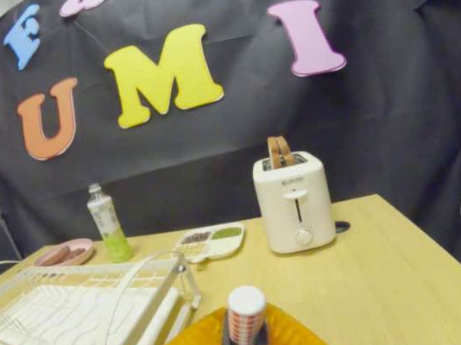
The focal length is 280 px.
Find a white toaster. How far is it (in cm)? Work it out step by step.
Pixel: (291, 187)
Opposite edges: (261, 209), (328, 194)
Span in the image = √((328 − 261)² + (209 − 194)²) = 69 px
Actual span ≈ 11.2 cm
Distance = focal length × actual span / span in the image = 280 × 11.2 / 69 = 45.4 cm
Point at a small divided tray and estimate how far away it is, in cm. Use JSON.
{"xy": [210, 241], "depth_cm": 58.3}
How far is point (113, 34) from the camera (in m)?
0.71
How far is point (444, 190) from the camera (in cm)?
72.5
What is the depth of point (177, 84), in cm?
74.9
